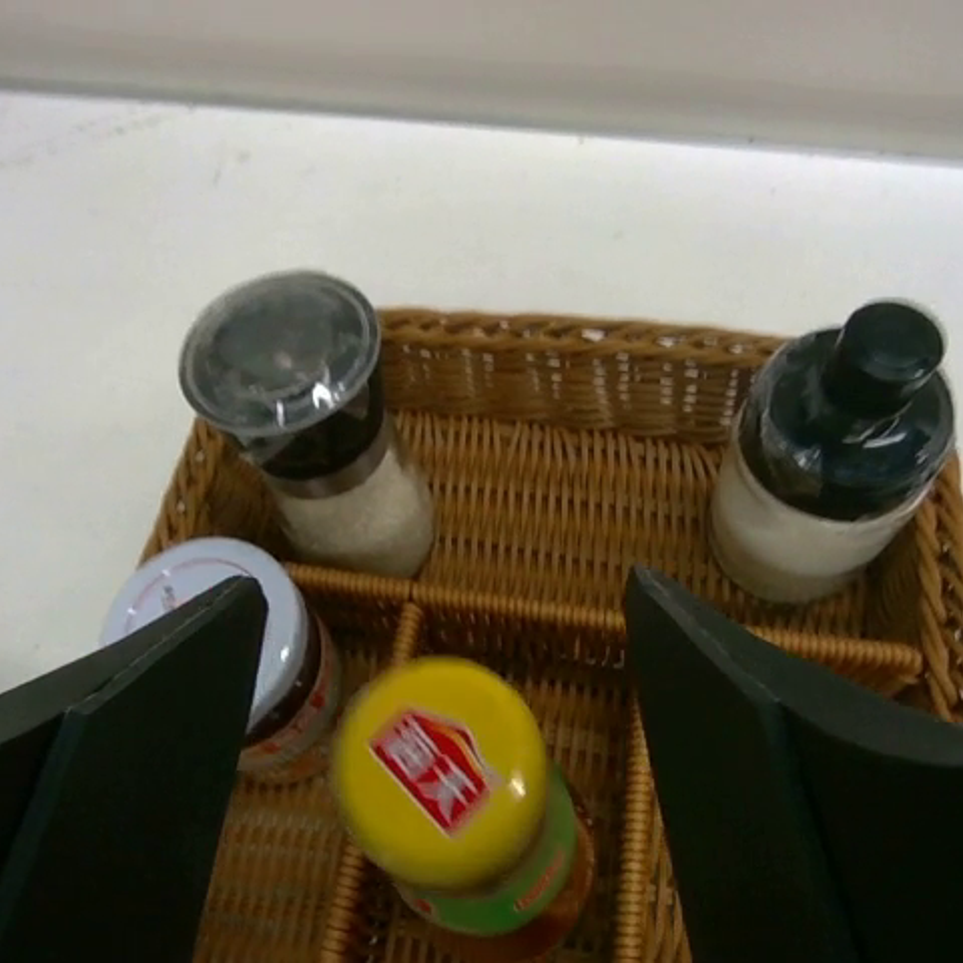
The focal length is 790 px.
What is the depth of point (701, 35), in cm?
44.8
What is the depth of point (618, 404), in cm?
34.9
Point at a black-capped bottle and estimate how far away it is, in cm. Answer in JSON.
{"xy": [841, 442], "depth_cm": 22.3}
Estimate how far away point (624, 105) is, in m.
0.496
